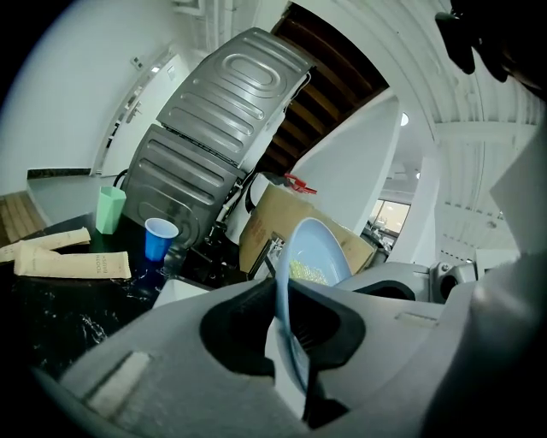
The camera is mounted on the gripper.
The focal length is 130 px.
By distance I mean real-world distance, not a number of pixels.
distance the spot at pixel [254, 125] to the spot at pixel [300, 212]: 452 millimeters.
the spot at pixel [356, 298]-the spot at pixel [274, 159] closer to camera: The spot at pixel [356, 298].
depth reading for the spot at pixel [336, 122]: 1314 millimeters.
